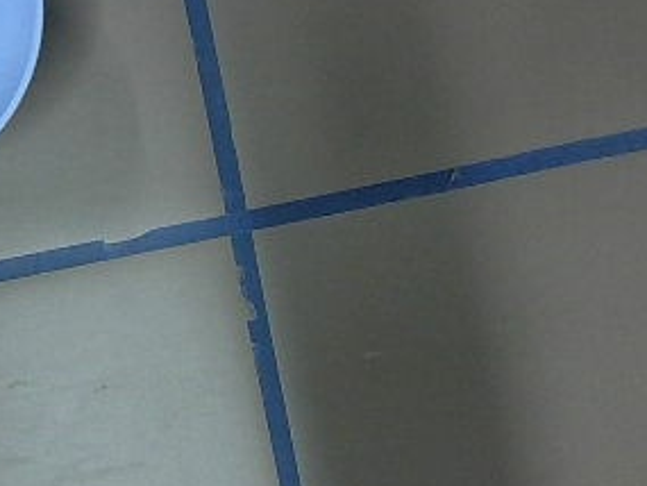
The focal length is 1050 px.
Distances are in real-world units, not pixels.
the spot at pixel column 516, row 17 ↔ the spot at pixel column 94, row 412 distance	11 in.
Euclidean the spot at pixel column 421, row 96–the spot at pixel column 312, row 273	4 in.
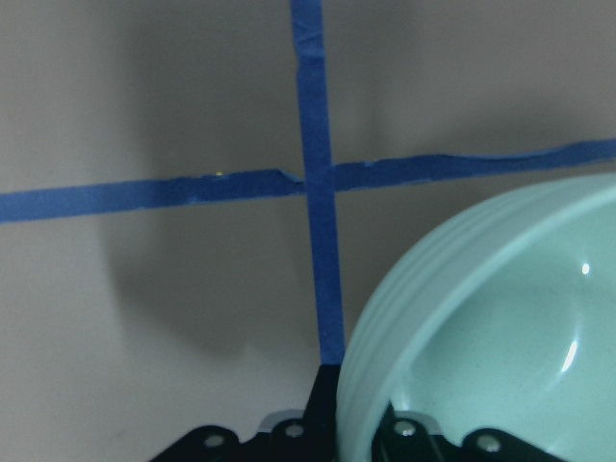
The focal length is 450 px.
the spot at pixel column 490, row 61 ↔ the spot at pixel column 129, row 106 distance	5 in.
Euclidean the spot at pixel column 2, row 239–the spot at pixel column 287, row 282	4 in.
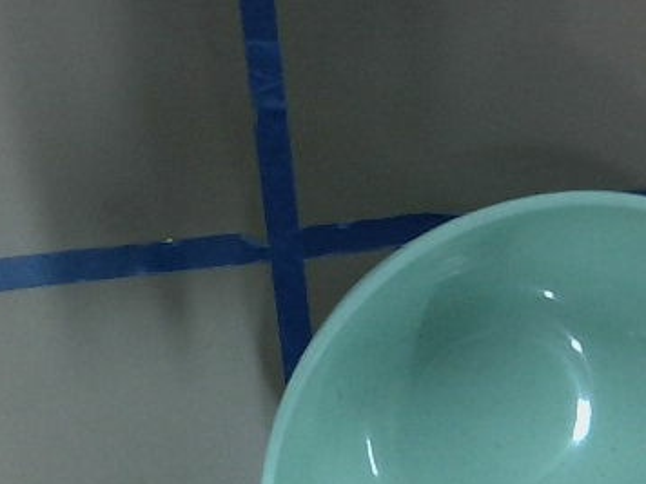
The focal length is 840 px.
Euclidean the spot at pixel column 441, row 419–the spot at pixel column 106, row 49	6 in.
